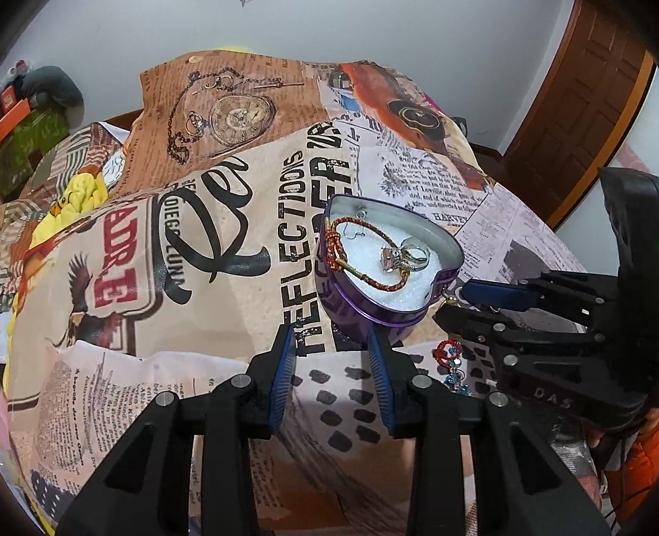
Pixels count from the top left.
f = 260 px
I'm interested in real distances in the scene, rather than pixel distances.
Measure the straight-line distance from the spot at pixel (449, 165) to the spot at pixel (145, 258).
35.1 cm
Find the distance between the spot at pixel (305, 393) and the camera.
11.8 cm
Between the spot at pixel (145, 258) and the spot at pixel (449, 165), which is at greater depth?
the spot at pixel (449, 165)
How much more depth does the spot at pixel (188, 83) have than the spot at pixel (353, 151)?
9.8 cm
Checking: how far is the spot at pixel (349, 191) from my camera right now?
23.8 cm
